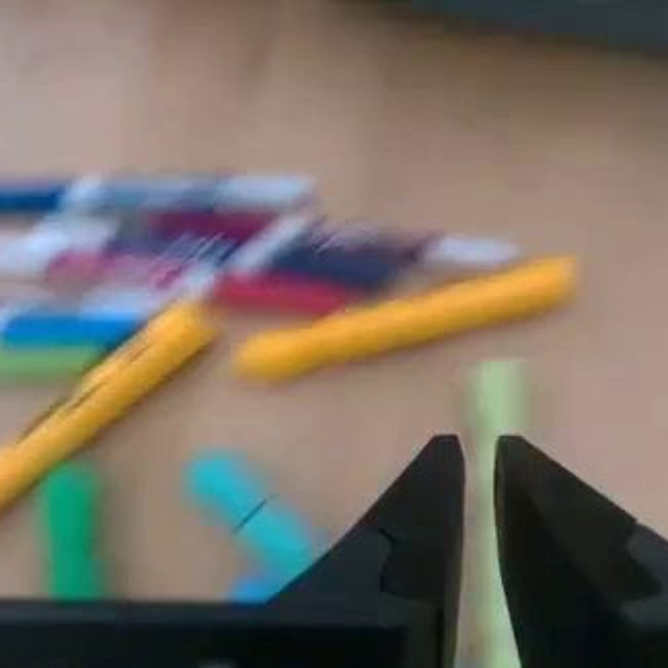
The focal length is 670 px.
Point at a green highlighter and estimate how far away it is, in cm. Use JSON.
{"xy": [70, 486], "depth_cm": 23.6}
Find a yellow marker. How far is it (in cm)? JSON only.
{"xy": [175, 336], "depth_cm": 24.5}
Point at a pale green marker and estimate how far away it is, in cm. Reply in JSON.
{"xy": [500, 387], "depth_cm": 26.2}
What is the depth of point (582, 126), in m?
0.293
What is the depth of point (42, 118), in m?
0.281
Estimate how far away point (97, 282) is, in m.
0.258
